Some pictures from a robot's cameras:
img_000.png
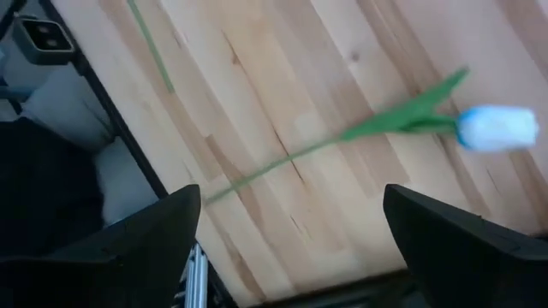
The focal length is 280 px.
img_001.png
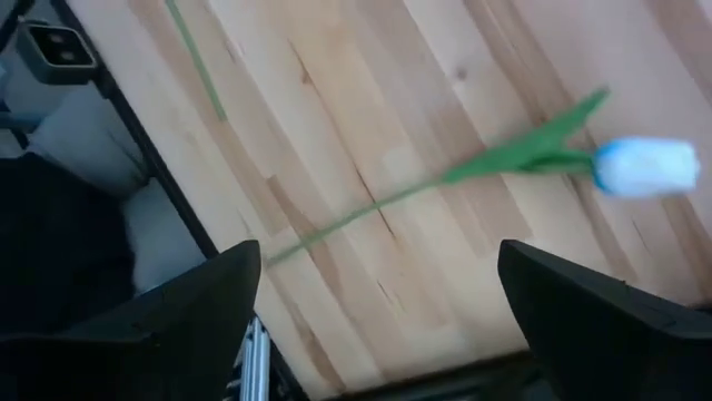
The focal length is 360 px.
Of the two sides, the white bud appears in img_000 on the right.
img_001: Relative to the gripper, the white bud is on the right.
